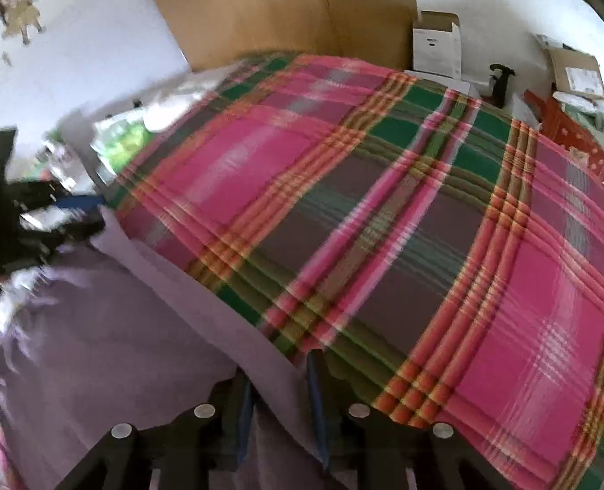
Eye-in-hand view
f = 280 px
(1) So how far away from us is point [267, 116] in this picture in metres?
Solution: 0.256
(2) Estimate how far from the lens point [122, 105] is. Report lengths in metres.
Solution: 0.922
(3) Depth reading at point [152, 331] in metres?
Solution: 0.135
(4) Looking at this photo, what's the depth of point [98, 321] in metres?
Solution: 0.145
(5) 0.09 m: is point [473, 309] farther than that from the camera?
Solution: Yes.
